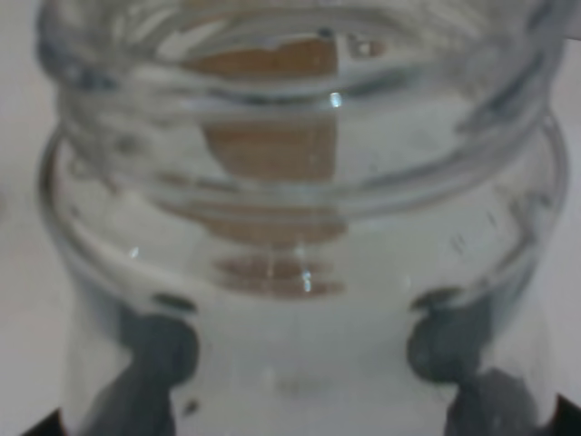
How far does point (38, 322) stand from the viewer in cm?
20.9

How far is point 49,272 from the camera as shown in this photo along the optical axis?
227 mm

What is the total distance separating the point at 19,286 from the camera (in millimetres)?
223

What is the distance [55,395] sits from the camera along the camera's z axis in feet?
0.614

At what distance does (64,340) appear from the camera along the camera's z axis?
20.2 centimetres

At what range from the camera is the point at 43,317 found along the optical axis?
21.1 centimetres
